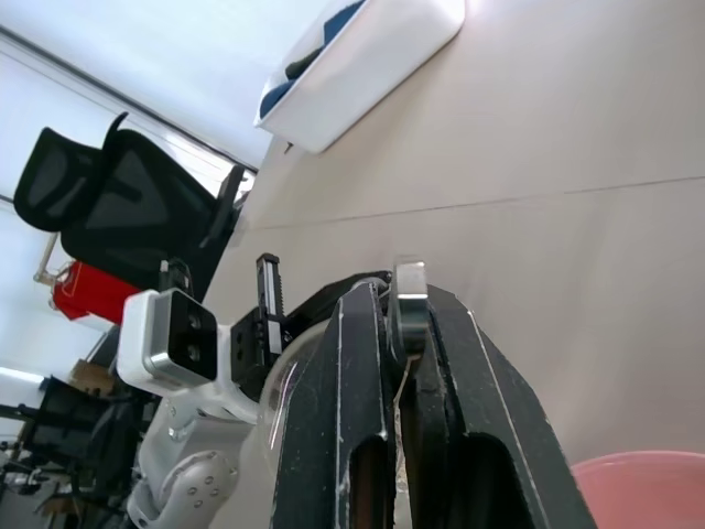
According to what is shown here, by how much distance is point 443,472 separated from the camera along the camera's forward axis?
5.9cm

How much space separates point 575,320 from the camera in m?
0.19

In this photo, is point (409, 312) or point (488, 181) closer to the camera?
point (409, 312)

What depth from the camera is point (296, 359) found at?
0.582 feet

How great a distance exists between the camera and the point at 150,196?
1170 millimetres

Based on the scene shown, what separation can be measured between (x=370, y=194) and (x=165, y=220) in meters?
0.97

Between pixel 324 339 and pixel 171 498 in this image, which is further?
pixel 171 498

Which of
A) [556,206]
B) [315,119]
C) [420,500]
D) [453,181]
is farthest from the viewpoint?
[315,119]

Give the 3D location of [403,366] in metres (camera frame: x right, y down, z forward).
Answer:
(0.009, 0.016, 0.067)

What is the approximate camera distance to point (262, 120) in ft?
1.63

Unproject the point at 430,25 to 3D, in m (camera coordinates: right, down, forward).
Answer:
(0.071, -0.205, 0.371)

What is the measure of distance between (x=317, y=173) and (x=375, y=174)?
13.5 cm

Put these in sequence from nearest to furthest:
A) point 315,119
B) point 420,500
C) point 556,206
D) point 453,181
point 420,500
point 556,206
point 453,181
point 315,119

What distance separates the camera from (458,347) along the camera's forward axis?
0.07 metres

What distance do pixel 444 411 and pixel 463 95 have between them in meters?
0.33

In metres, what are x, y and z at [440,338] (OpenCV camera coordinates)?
(0.015, 0.012, 0.072)

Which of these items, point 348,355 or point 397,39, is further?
point 397,39

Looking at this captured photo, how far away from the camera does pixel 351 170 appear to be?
450 millimetres

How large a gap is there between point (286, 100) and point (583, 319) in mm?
379

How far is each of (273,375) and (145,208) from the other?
3.796 ft

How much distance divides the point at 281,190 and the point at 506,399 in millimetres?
576

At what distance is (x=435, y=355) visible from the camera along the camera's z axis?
69 mm

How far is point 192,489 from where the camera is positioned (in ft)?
0.80
